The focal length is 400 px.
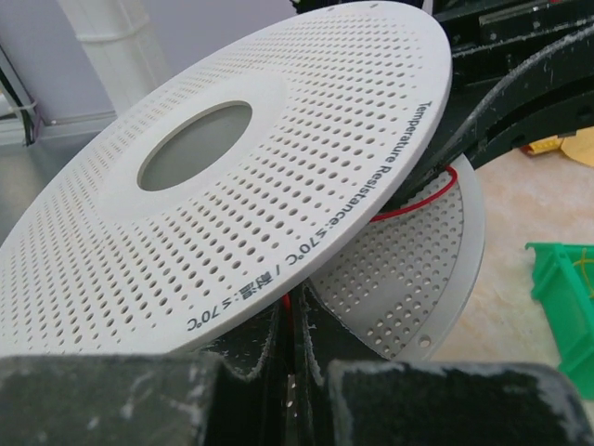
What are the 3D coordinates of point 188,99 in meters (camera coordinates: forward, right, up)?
(0.191, -0.051, 0.058)

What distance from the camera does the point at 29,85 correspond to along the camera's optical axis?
67.8 cm

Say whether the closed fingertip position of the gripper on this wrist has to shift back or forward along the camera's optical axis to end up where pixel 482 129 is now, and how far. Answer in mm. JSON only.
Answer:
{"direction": "forward", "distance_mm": 27}

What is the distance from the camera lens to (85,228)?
0.481ft

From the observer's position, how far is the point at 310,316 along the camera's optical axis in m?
0.10

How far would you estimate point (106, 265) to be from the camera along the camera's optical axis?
122 mm

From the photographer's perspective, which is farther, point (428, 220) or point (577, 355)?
point (577, 355)

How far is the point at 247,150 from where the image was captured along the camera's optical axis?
0.13 m

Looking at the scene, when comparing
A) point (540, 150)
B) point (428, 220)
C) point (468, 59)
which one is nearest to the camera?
point (428, 220)

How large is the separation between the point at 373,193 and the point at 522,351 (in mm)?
413

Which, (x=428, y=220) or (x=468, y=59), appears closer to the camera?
(x=428, y=220)

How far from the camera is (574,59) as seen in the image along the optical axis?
0.563 ft

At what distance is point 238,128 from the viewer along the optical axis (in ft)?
0.54

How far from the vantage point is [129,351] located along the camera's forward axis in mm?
90

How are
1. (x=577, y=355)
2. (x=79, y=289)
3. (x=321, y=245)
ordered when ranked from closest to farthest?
(x=321, y=245), (x=79, y=289), (x=577, y=355)

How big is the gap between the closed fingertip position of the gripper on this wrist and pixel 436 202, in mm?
69

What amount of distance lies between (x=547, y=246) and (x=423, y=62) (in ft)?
1.26

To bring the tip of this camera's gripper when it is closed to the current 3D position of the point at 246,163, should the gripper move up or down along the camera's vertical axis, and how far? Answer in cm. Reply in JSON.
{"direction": "up", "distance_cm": 4.0}

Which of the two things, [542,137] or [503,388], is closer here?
[503,388]

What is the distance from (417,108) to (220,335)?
0.07m

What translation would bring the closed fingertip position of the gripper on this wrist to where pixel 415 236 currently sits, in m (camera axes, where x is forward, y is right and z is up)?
(0.010, 0.049, 0.016)

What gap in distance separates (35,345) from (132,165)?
3.26 inches

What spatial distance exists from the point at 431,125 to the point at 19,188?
2.258 ft

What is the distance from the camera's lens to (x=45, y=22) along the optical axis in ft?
2.03

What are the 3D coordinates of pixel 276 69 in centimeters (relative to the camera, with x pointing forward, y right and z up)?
(16.7, -0.9, 6.4)

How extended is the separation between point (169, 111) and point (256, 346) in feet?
0.48

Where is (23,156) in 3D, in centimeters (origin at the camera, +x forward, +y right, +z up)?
(66.6, -45.3, 11.0)
